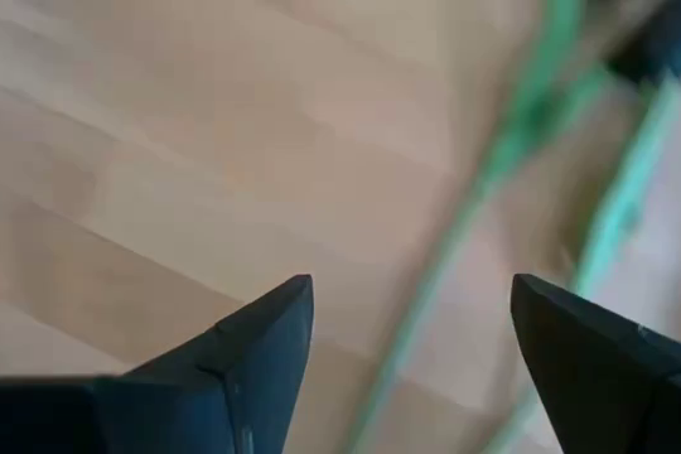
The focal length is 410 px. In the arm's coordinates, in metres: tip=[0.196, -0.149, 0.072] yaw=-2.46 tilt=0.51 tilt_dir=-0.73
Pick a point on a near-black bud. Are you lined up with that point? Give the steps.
Near-black bud: at (675, 30)
Spot straight below the gripper: (411, 287)
Gap right in the image ~ 0.124 m
Gap up in the image ~ 0.120 m
Image right, in the arm's axes = (cos(yaw), sin(yaw)) = (cos(-2.46), sin(-2.46)) = (-0.777, -0.630)
Image up, in the arm's axes = (-sin(yaw), cos(yaw)) = (0.630, -0.777)
Move = gap right * image right + gap up * image up = 0.124 * (-0.777, -0.630) + 0.120 * (0.630, -0.777) = (-0.021, -0.171) m
New position = tip + move = (0.196, -0.149) + (-0.021, -0.171) = (0.175, -0.320) m
Length of the move = sqrt((-0.021)**2 + (-0.171)**2) = 0.172 m
Lined up (within 0.02 m)? 0.172 >= 0.02, so no
